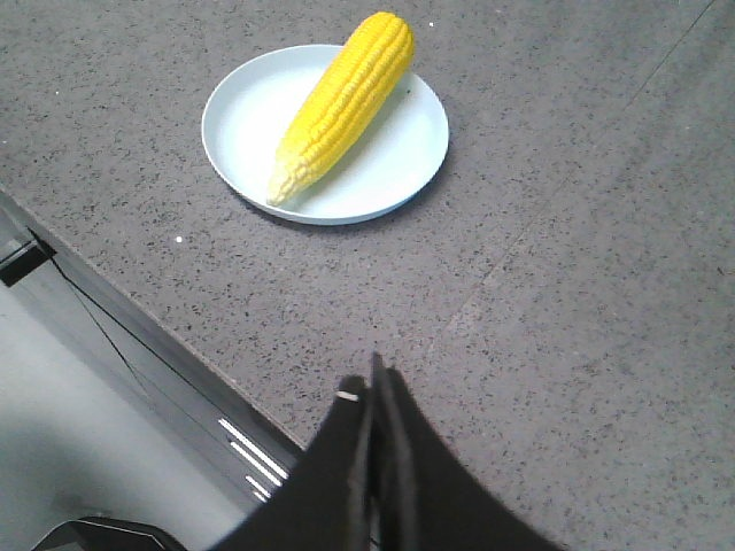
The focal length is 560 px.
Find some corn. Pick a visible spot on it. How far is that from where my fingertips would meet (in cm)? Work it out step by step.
Where the fingertips would meet: at (378, 417), depth: about 11.7 cm
Corn: at (348, 96), depth: about 40.0 cm
Forward = object depth - fingertip depth = 40.0 - 11.7 = 28.3 cm
Right of the fingertips: about -1.4 cm
Down from the fingertips: about -14.9 cm
Total distance = sqrt(forward^2 + right^2 + down^2) = sqrt(28.3^2 + (-1.4)^2 + (-14.9)^2) = 32.0 cm
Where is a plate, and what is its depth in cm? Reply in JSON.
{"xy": [394, 160], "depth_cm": 43.3}
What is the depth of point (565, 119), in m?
0.48
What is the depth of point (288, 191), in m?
0.38
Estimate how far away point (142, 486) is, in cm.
101.9
